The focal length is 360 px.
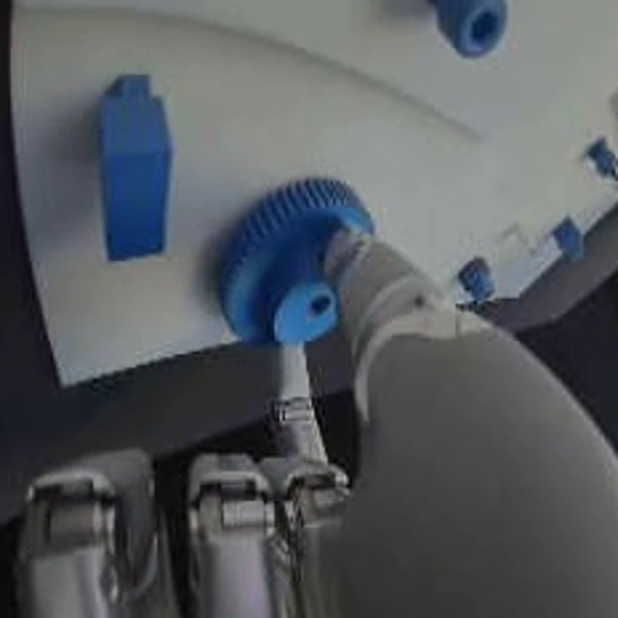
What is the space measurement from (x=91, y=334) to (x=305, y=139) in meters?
0.090

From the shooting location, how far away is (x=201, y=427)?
0.246m

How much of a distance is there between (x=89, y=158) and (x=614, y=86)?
212mm

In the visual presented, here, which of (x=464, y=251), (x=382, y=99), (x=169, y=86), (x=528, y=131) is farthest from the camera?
(x=464, y=251)

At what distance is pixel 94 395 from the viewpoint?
15.9 centimetres

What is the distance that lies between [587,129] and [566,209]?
8.6 cm

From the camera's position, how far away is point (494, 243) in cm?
22.1

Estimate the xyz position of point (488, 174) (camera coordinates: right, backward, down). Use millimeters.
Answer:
(82, -158, -56)

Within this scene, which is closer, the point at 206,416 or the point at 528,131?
the point at 528,131

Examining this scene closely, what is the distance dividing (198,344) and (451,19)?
13.7 centimetres

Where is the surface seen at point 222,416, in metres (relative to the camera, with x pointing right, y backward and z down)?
(-0.063, -0.252, 0.059)

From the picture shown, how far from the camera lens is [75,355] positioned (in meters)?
0.124

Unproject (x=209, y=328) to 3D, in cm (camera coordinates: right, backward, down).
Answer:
(-4.4, -15.7, 0.6)

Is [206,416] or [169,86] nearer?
[169,86]

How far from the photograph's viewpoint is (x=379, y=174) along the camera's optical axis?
0.131 meters

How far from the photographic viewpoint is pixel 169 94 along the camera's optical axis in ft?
0.256

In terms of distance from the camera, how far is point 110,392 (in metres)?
0.165

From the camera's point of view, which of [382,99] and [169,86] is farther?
[382,99]

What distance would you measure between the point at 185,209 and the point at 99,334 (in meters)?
0.053

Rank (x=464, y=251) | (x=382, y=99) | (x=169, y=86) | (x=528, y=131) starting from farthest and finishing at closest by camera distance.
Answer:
(x=464, y=251) > (x=528, y=131) > (x=382, y=99) > (x=169, y=86)

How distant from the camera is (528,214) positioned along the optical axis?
208mm

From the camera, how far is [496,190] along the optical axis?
17.1cm

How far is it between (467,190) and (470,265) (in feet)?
0.248
